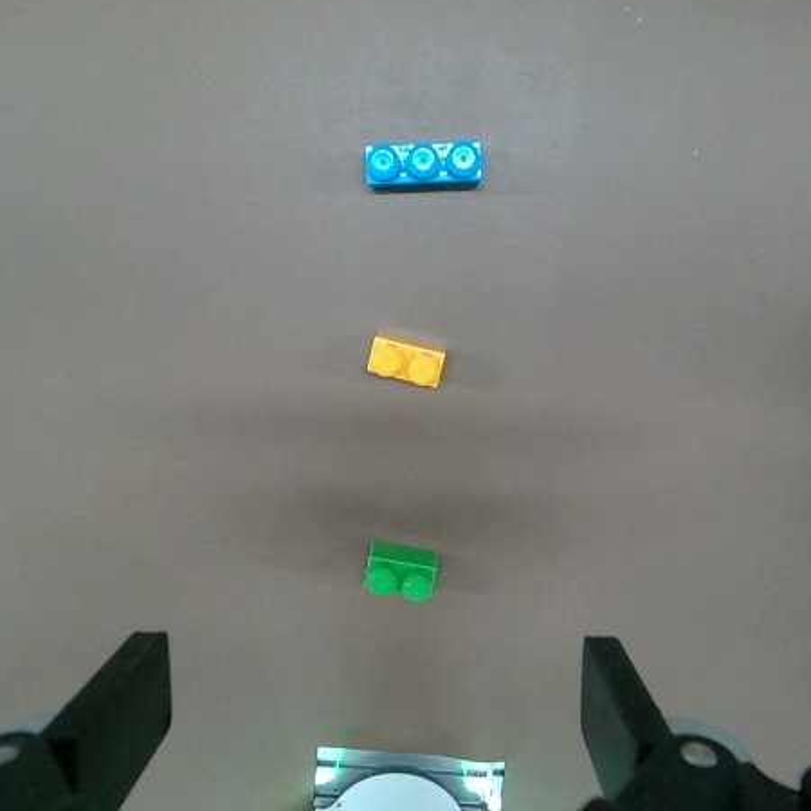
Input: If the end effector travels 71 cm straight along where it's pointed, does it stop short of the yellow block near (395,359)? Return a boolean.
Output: false
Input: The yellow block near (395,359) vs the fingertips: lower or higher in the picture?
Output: higher
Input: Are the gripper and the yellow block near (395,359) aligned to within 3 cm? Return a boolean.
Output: false
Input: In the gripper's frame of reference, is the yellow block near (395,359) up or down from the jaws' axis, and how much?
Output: up by 4.7 cm
